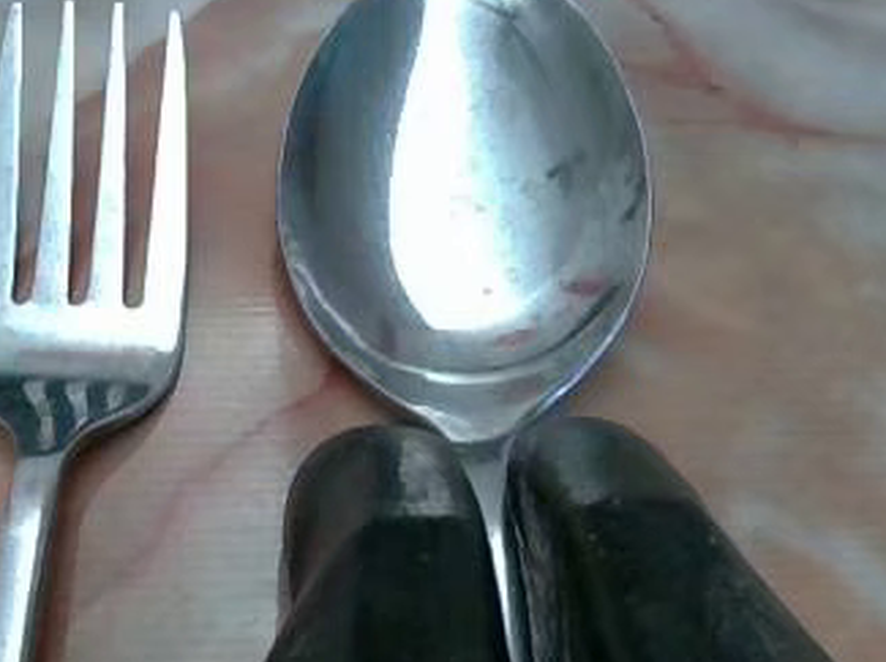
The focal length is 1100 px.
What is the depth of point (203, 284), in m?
0.123
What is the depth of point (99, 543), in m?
0.106
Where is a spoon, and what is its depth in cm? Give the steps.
Pixel: (462, 181)
Edge pixels: (293, 285), (594, 362)
Apparent size = sqrt((594 - 293)^2 + (362 - 285)^2) = 311 px
True size: about 3.5 cm
Distance = focal length * true size / apparent size = 1100 * 3.5 / 311 = 12.4 cm
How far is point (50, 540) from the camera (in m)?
0.102
